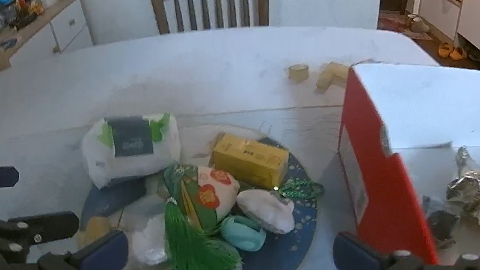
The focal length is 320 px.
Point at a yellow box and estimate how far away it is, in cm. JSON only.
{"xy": [259, 164], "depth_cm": 30.3}
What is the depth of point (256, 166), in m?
0.306
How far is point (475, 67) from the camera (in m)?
1.915
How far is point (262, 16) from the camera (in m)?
1.153
